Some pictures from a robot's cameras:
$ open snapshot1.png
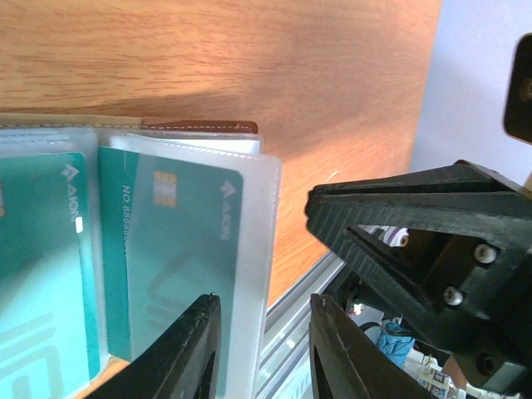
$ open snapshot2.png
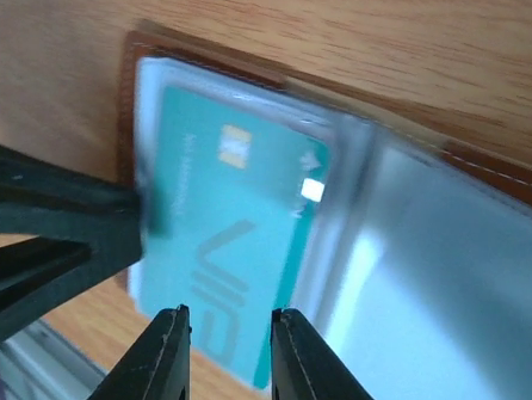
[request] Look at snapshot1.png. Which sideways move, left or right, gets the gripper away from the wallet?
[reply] right
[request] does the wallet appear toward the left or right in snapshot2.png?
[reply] right
